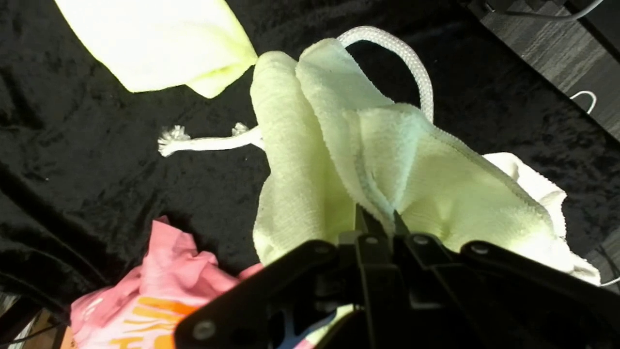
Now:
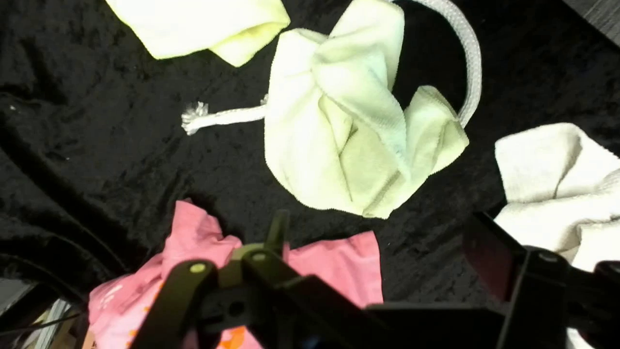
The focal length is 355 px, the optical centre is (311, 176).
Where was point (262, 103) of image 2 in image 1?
[236, 132]
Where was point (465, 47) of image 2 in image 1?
[419, 85]
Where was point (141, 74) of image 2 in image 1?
[117, 102]
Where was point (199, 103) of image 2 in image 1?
[176, 126]
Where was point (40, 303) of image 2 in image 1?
[24, 316]
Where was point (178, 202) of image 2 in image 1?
[155, 223]
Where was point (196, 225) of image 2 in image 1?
[172, 244]
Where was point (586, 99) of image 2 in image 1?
[525, 131]
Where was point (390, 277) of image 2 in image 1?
hidden
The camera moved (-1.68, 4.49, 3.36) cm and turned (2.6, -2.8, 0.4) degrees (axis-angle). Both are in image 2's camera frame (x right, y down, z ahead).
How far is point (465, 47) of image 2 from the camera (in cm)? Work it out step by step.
In image 1: (419, 85)
Lens distortion: small
Without the rotation = (419, 85) rotated by (-2.6, 2.8, -0.4) degrees = (436, 100)
Disparity in y = 100 - 47 = 53 px
Pixels from centre = 100 - 176 = -76 px
Depth = (focal length * move down - pixels from centre * move ahead) / disparity = (355 * 4.49 - (-76) * 3.36) / 53 = (1593.95 - (-255.36)) / 53 = 1849.31 / 53 = 34.9 cm
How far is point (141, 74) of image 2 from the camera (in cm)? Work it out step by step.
In image 1: (117, 102)
Lens distortion: small
Without the rotation = (117, 102) rotated by (-2.6, 2.8, -0.4) degrees = (140, 122)
Disparity in y = 122 - 74 = 48 px
Pixels from centre = 122 - 176 = -54 px
Depth = (focal length * move down - pixels from centre * move ahead) / disparity = (355 * 4.49 - (-54) * 3.36) / 48 = (1593.95 - (-181.44)) / 48 = 1775.39 / 48 = 37.0 cm
